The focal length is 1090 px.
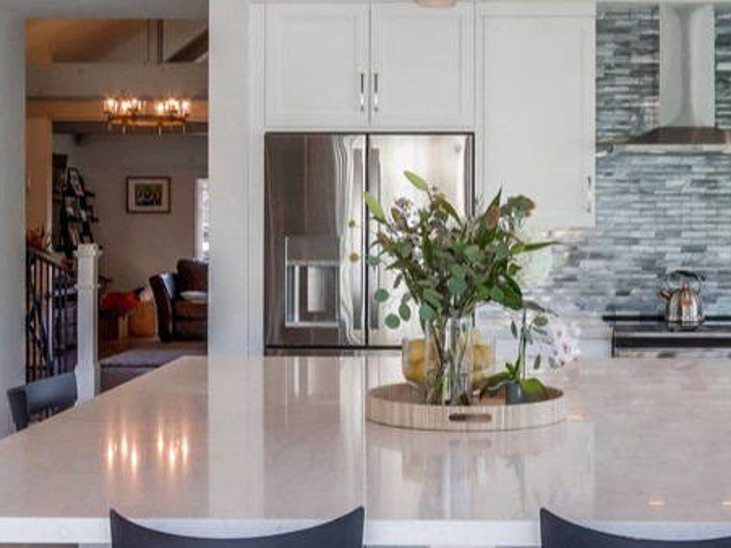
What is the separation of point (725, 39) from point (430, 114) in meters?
1.62

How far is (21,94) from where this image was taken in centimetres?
587

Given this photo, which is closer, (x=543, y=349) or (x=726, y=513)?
(x=726, y=513)

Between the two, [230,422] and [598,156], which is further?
[598,156]

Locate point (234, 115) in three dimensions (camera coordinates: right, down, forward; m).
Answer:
(-0.58, -0.71, 4.90)

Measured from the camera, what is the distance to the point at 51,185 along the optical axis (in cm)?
1295

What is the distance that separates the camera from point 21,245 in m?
5.79

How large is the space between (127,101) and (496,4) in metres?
6.20

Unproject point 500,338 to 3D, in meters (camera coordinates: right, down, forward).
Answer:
(0.62, 0.29, 4.98)

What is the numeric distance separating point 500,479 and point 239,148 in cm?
315

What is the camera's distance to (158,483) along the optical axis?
2.03 metres

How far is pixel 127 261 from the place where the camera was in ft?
48.5

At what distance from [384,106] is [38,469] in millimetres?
2994

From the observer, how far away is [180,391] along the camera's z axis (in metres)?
3.07

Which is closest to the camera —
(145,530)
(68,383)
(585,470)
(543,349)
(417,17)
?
(145,530)

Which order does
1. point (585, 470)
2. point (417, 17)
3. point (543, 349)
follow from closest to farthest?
point (585, 470) < point (543, 349) < point (417, 17)

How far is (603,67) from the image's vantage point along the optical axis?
5287mm

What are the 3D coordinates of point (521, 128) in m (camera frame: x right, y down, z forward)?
(0.74, -0.68, 5.07)

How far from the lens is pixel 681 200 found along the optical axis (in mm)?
5333

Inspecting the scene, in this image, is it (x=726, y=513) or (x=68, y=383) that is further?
(x=68, y=383)

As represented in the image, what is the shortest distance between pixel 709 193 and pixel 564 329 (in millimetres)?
3135

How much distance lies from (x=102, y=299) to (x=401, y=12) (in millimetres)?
8082

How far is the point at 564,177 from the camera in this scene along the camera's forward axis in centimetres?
506
